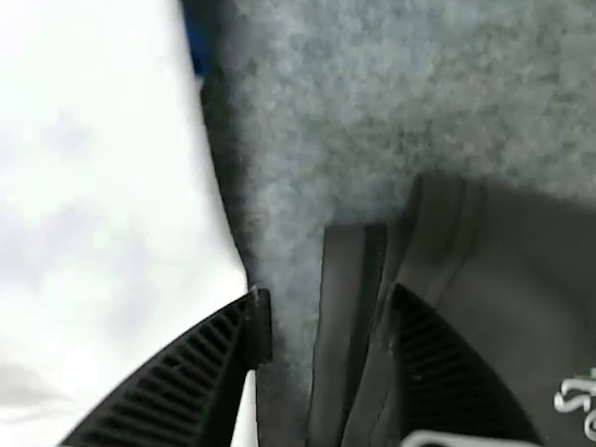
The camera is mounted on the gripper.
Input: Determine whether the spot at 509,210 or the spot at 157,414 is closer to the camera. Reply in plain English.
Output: Comparing how far the spot at 509,210 and the spot at 157,414 are from the camera, the nearer is the spot at 157,414.
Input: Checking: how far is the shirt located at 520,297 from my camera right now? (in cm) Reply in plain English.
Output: From the viewpoint of this photo, the shirt located at 520,297 is 14.3 centimeters away.
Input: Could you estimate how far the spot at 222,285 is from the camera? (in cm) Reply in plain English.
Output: The spot at 222,285 sits 14.1 centimeters from the camera.
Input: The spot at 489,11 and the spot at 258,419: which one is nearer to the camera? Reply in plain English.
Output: The nearer to the camera, of the spot at 489,11 and the spot at 258,419, is the spot at 489,11.
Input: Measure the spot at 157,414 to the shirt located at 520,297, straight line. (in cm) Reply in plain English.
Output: The segment joining the spot at 157,414 and the shirt located at 520,297 has a length of 10.5 centimeters.
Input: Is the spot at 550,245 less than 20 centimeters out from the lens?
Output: yes
